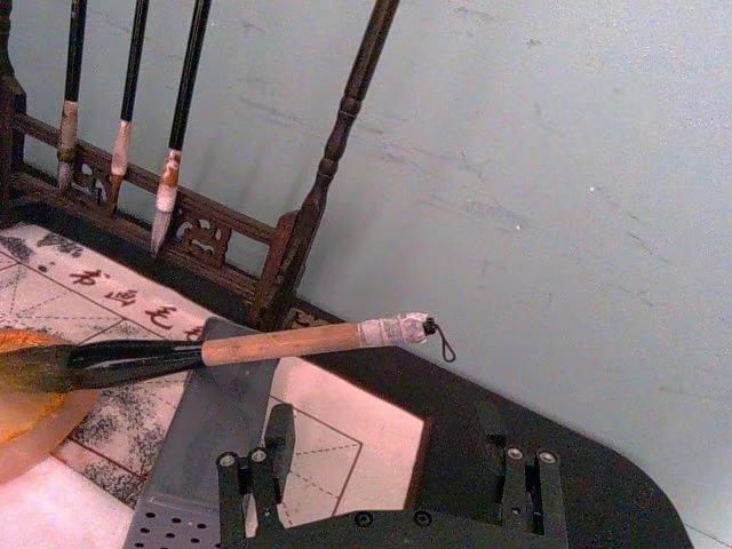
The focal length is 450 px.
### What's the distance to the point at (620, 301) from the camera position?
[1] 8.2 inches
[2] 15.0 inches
[2] 15.0 inches

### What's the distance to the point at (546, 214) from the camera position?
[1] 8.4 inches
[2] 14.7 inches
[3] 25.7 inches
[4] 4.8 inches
[2] 14.7 inches

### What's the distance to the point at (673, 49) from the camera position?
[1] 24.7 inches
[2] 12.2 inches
[2] 12.2 inches

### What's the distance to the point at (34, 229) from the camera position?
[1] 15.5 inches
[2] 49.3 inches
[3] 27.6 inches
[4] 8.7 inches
[1] 15.5 inches

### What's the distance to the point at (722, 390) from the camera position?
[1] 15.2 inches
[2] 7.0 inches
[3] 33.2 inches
[1] 15.2 inches

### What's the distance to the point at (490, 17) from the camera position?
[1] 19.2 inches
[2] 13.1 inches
[2] 13.1 inches

